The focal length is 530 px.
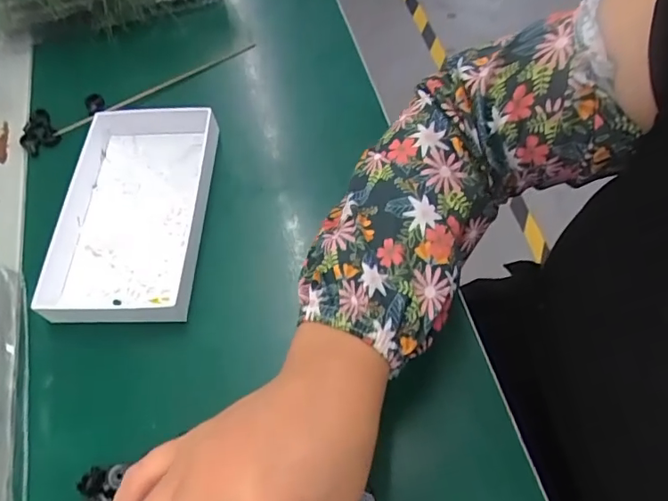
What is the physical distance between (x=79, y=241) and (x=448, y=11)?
172.5cm

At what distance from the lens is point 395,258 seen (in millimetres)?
279

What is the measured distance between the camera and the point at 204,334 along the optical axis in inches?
14.29

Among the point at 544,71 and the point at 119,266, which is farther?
the point at 119,266

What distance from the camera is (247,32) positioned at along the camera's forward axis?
1.838ft

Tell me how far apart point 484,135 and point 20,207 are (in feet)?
1.18

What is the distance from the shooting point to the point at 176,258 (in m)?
0.39

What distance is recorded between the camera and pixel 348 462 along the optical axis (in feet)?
0.73

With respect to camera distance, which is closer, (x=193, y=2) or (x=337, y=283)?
(x=337, y=283)

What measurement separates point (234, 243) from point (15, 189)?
0.648 ft

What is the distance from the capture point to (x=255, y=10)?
0.56m

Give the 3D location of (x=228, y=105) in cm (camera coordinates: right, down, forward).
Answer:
(-9.2, -12.6, 46.2)

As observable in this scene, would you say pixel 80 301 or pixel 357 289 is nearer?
pixel 357 289

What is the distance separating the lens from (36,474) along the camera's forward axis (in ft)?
1.07

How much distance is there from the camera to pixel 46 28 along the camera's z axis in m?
0.50

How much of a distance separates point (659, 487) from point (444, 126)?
0.995 ft

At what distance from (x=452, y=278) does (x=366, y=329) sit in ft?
0.20

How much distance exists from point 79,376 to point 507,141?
1.015 feet

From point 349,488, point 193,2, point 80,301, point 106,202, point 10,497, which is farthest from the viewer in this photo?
point 193,2

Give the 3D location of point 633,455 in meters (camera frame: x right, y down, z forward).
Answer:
(0.222, 0.152, 0.394)

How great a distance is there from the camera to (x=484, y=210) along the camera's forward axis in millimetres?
320

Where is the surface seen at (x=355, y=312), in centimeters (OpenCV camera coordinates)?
(1.1, 3.1, 26.3)

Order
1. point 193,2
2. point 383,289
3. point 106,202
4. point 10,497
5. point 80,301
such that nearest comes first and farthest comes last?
point 383,289 < point 10,497 < point 80,301 < point 106,202 < point 193,2
